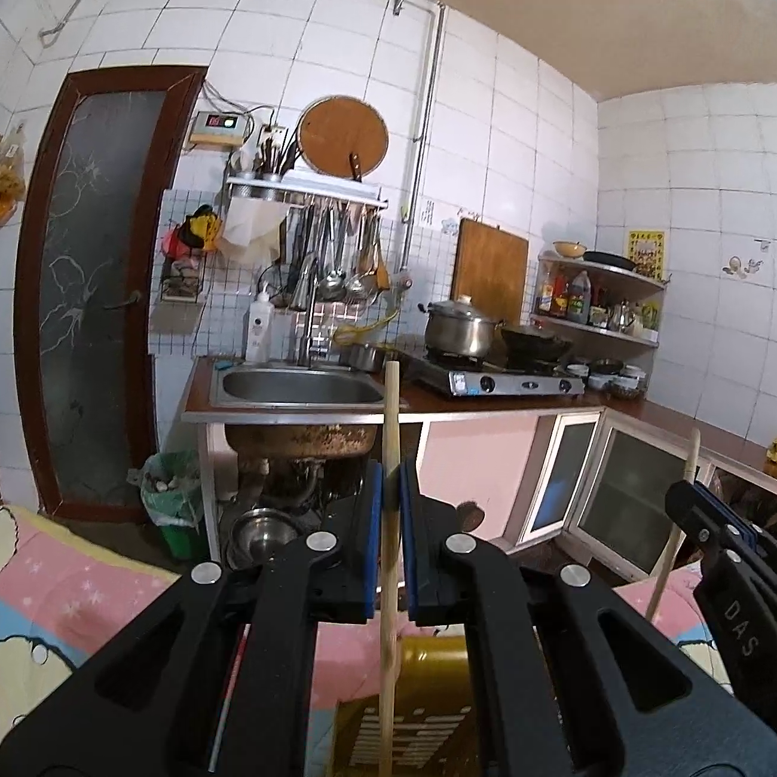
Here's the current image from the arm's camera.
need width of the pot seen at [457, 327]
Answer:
235 mm.
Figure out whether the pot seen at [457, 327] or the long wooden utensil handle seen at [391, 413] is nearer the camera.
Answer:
The long wooden utensil handle.
